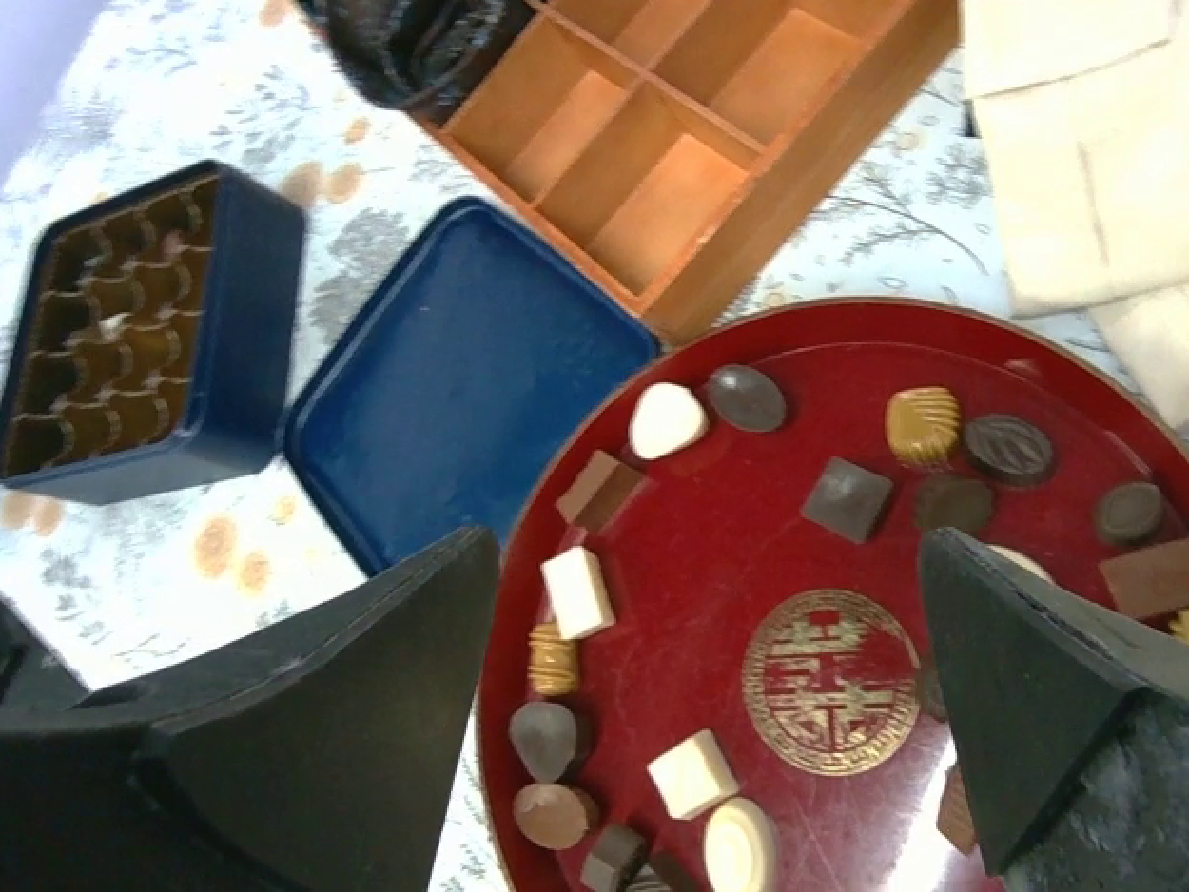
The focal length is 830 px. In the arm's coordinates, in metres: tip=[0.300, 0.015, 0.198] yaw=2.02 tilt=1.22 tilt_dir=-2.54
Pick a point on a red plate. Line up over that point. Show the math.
Red plate: at (718, 560)
Where the gripper would land: (903, 632)
Offset right in the image ≈ -0.076 m
Offset up in the image ≈ 0.033 m
Image right, in the arm's axes = (cos(yaw), sin(yaw)) = (cos(2.02), sin(2.02)) = (-0.434, 0.901)
Image up, in the arm's axes = (-sin(yaw), cos(yaw)) = (-0.901, -0.434)
Move = offset right * image right + offset up * image up = -0.076 * (-0.434, 0.901) + 0.033 * (-0.901, -0.434) = (0.003, -0.083) m
Target = tip + move = (0.300, 0.015) + (0.003, -0.083) = (0.303, -0.068) m
Length of the move = sqrt(0.003^2 + (-0.083)^2) = 0.083 m
Lined up before the move (within 0.02 m)? 0.083 >= 0.02, so no
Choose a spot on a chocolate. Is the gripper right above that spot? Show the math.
Chocolate: at (1009, 446)
Where the gripper would land: (903, 632)
Offset right in the image ≈ 0.046 m
Offset up in the image ≈ 0.064 m
Image right, in the arm's axes = (cos(yaw), sin(yaw)) = (cos(2.02), sin(2.02)) = (-0.434, 0.901)
Image up, in the arm's axes = (-sin(yaw), cos(yaw)) = (-0.901, -0.434)
Move = offset right * image right + offset up * image up = 0.046 * (-0.434, 0.901) + 0.064 * (-0.901, -0.434) = (-0.078, 0.014) m
Target = tip + move = (0.300, 0.015) + (-0.078, 0.014) = (0.222, 0.029) m
Length of the move = sqrt((-0.078)^2 + 0.014^2) = 0.079 m
Lined up (within 0.02 m)? 0.079 >= 0.02, so no
